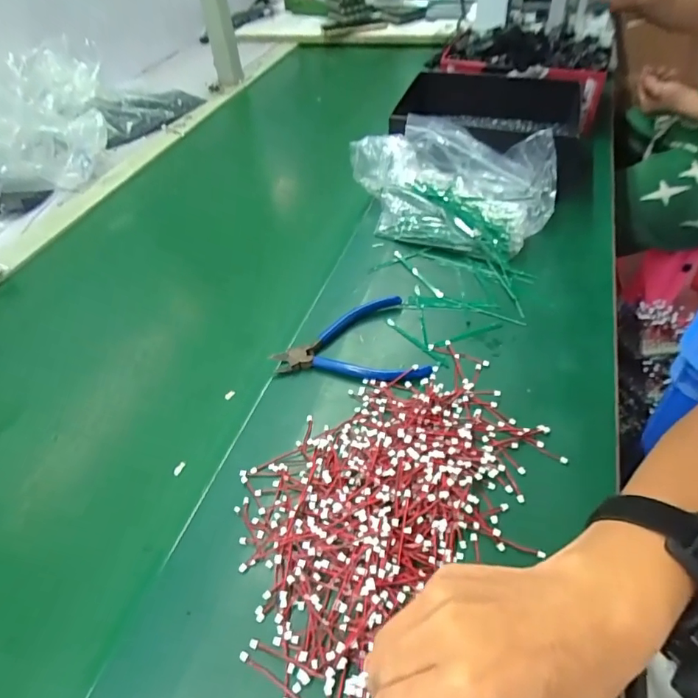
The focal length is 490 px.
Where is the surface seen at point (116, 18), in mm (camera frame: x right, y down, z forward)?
(-567, -806, 1195)

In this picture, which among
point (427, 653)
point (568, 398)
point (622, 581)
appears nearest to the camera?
point (427, 653)

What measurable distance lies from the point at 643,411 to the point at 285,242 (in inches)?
30.17

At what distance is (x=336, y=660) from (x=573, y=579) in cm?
14.9

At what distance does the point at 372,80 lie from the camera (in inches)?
46.08

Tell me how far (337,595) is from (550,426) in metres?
0.213

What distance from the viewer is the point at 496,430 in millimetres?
399

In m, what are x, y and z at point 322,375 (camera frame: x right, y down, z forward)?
(-0.025, 0.024, 0.455)

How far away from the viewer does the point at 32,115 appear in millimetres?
742

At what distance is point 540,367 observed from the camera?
1.481ft

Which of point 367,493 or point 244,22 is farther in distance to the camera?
point 244,22

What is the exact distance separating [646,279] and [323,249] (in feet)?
2.579

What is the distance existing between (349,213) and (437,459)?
2.759 feet

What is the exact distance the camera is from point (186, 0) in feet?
3.955

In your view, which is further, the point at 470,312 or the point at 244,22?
the point at 244,22

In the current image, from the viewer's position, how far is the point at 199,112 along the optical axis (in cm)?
94.2

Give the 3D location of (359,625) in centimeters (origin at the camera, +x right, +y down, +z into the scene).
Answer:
(0.7, 17.1, 30.3)

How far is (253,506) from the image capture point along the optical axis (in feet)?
1.200

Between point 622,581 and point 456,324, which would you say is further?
point 456,324

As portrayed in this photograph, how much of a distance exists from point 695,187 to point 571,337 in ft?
2.501

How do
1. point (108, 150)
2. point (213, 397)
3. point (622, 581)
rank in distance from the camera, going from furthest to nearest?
point (213, 397)
point (108, 150)
point (622, 581)

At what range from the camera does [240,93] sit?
1006mm

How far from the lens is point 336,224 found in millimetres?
1111
